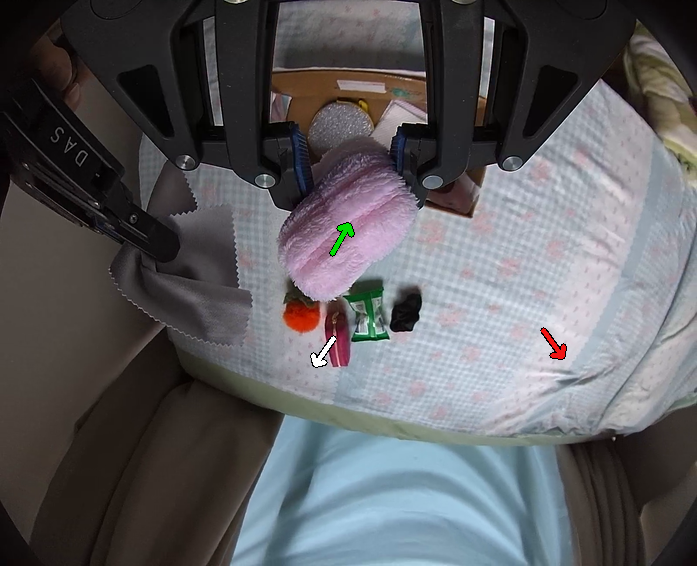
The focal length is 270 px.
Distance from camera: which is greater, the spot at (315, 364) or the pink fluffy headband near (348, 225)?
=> The spot at (315, 364)
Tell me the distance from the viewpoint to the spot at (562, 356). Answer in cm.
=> 50.6 cm
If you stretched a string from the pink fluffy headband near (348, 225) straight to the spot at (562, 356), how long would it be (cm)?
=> 70.6 cm
